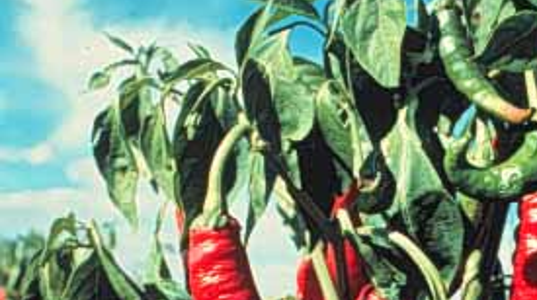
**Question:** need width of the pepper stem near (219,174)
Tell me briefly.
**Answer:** Something like 0.7 cm.

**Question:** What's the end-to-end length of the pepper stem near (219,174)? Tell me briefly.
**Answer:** Maybe 5.3 cm.

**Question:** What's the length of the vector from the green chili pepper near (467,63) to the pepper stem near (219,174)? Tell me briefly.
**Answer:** Roughly 12.4 cm in a straight line.

